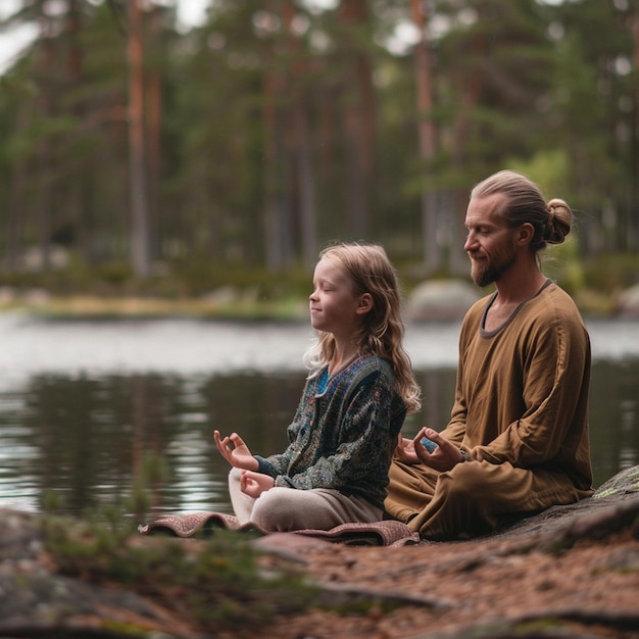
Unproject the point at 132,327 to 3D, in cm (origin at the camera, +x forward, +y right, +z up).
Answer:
(5079, -419, -17)

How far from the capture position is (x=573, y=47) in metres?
64.4

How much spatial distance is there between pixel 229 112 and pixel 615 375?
49.9m

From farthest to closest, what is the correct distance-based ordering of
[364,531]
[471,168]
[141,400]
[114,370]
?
[471,168] → [114,370] → [141,400] → [364,531]

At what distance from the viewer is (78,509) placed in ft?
39.5

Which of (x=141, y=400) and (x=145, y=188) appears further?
(x=145, y=188)

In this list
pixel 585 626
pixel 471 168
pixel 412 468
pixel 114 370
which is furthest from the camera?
pixel 471 168

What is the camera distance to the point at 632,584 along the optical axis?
6229 millimetres

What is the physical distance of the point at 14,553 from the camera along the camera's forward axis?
640 centimetres

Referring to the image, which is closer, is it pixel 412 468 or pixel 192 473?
pixel 412 468

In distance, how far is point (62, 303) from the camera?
6840 cm

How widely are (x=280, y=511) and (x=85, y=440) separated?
29.5 feet

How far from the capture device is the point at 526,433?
9402 millimetres

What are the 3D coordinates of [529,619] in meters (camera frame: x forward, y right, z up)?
(5.82, 0.54, -0.77)

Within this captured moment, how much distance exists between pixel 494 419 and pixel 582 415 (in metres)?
0.51

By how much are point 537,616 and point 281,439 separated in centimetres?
1161

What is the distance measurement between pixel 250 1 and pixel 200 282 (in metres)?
11.9

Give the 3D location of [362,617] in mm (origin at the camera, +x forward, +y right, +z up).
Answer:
(6560, 125, -860)

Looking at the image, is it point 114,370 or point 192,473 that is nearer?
point 192,473

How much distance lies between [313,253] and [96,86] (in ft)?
32.7

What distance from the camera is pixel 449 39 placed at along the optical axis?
60.6 meters

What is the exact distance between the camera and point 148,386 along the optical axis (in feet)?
89.7

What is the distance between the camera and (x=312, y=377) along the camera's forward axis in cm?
978
